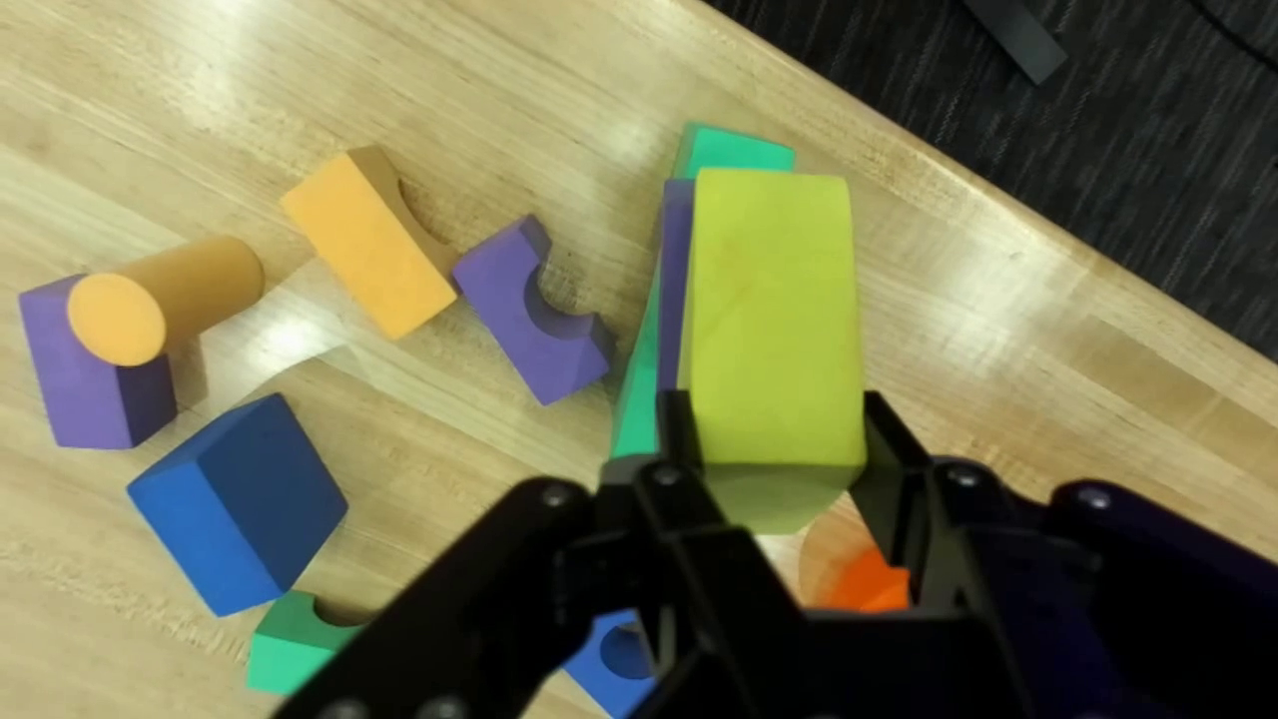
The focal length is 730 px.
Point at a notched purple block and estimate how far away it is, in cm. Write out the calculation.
Position in the image: (534, 330)
Edge pixels: (489, 239), (583, 388)
Span in the image = √((583 − 489)² + (388 − 239)²) = 176 px
Actual span ≈ 7.8 cm
Depth = focal length × actual span / span in the image = 730 × 7.8 / 176 = 32.4 cm
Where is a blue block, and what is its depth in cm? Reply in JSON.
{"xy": [240, 509], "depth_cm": 32.3}
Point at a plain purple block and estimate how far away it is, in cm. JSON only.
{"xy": [80, 384], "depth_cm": 33.9}
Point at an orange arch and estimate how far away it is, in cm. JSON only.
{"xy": [369, 245], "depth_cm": 31.2}
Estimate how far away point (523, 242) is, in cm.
31.1
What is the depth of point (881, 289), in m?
0.353
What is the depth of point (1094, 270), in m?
0.349
